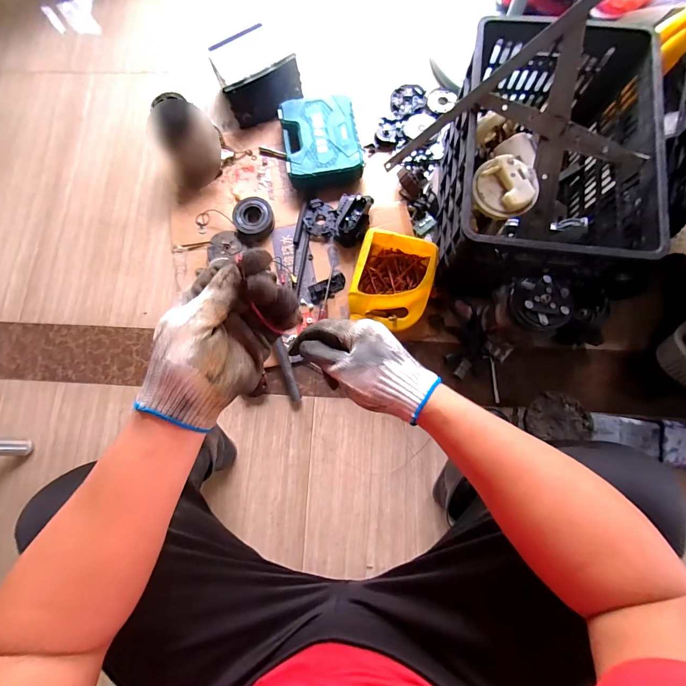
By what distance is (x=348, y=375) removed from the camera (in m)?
0.313

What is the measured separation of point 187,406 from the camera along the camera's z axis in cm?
27.0

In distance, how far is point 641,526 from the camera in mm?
254

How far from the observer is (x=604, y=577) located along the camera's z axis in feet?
0.799

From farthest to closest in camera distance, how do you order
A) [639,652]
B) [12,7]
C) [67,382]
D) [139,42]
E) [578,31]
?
1. [12,7]
2. [139,42]
3. [67,382]
4. [578,31]
5. [639,652]

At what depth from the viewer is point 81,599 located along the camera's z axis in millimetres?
252

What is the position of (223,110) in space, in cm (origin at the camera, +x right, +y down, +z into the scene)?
(-36.1, -69.9, 101.1)

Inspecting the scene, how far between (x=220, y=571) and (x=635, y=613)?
0.399 m

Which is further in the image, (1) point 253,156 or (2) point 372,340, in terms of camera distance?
(1) point 253,156

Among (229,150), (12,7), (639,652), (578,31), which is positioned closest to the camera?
(639,652)

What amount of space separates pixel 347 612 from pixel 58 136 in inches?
57.78

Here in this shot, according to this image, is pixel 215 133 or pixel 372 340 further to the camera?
pixel 215 133

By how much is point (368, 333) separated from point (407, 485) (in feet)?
2.013

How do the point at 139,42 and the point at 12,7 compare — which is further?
the point at 12,7

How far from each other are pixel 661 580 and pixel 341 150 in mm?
947

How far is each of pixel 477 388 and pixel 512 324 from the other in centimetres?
19.4

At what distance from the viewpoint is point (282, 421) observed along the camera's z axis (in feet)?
2.711

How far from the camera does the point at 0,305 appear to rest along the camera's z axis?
92.0 centimetres

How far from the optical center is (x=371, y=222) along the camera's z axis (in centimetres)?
88.4

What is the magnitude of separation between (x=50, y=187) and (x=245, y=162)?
24.03 inches

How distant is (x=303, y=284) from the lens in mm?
877

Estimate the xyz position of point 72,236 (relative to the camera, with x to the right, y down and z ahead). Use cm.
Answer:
(-77.0, -30.5, 95.4)

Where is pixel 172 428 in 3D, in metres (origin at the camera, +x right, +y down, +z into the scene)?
(-0.138, 0.069, 0.272)
